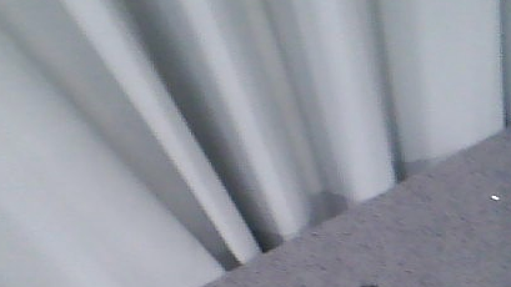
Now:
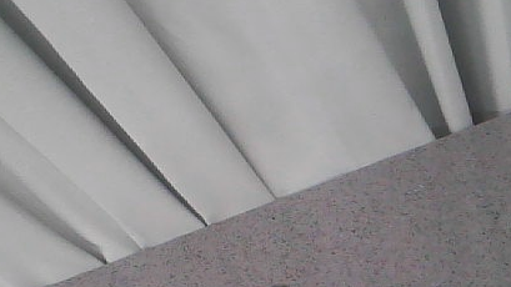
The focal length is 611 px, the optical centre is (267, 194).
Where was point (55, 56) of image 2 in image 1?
out of view
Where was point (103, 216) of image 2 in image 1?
out of view
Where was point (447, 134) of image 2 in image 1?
[236, 265]
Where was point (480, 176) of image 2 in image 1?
out of view
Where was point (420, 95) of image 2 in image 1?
[203, 234]
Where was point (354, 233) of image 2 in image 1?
out of view
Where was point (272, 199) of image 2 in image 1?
out of view
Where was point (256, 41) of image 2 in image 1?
[9, 211]
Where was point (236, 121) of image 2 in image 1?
out of view
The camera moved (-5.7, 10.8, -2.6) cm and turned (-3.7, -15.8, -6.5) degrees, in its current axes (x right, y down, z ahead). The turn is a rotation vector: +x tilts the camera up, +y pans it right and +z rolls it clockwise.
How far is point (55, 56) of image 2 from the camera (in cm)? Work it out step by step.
In image 1: out of view, so can't triangulate
Depth ≈ 55.9 cm
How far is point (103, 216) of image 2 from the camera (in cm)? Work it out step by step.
In image 1: out of view, so can't triangulate
Depth ≈ 70.2 cm
